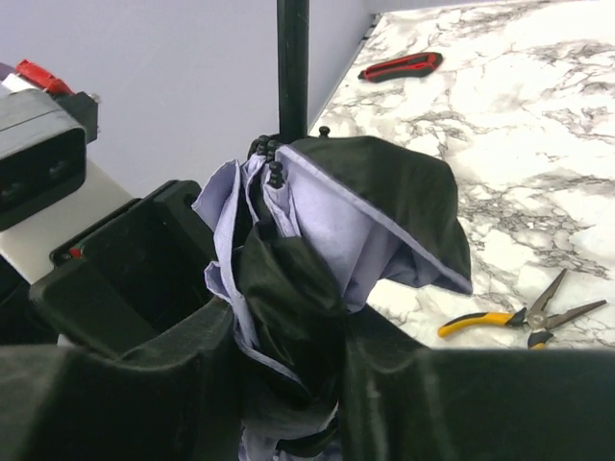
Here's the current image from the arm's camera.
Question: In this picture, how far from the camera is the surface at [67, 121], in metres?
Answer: Close to 0.137 m.

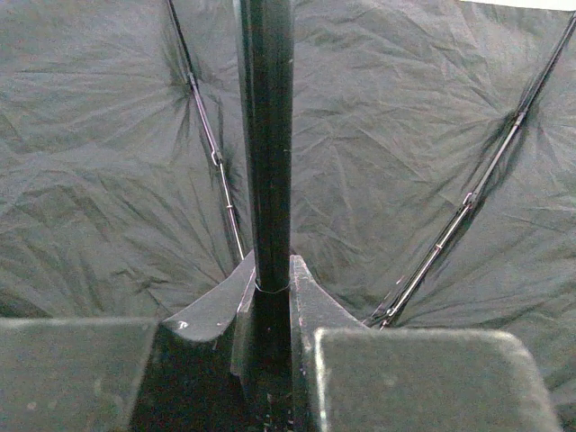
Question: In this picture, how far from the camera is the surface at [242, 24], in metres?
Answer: Close to 0.056 m.

